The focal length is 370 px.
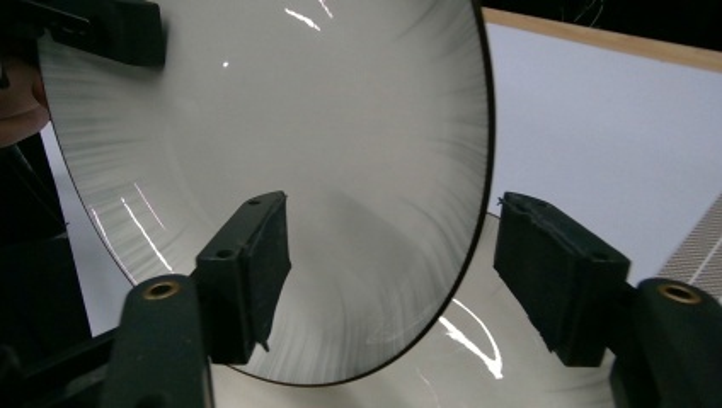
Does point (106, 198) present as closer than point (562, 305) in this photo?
No

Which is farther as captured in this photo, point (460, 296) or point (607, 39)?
point (607, 39)

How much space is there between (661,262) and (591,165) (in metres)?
0.082

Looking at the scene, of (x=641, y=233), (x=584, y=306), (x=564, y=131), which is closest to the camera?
(x=584, y=306)

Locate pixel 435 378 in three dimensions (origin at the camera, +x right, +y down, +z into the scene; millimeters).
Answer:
(33, 76, 161)

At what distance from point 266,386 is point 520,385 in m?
0.109

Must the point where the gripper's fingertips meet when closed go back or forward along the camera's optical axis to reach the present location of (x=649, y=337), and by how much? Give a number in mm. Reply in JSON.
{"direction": "back", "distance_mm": 53}

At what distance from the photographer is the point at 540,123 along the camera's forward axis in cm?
29.4

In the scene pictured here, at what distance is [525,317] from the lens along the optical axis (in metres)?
0.160

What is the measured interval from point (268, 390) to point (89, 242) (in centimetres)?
17.9

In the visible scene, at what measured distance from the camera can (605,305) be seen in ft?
0.234

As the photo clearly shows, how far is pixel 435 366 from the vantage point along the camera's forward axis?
0.537ft

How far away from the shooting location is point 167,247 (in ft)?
0.566

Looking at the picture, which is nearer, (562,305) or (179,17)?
(562,305)

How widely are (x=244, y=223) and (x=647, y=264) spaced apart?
21.2 centimetres

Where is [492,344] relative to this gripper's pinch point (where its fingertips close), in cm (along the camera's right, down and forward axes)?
(4.9, 5.5, 4.9)

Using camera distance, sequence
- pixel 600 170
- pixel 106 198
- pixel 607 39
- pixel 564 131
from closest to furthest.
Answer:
pixel 106 198 → pixel 600 170 → pixel 564 131 → pixel 607 39

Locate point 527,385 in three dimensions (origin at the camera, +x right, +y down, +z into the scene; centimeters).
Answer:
(6.6, 7.2, 14.6)

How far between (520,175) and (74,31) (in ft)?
0.819

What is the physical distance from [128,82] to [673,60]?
0.444m

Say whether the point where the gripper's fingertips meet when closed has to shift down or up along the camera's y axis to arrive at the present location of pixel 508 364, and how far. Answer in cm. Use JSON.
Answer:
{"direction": "down", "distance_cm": 6.1}

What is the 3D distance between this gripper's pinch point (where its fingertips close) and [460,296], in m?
0.086

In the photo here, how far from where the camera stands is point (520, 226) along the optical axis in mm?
90

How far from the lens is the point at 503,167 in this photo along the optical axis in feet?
0.861

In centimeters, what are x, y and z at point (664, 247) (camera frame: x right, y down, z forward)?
(16.5, 2.4, 19.9)

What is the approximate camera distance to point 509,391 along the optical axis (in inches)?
5.80

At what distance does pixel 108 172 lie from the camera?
17.1 centimetres
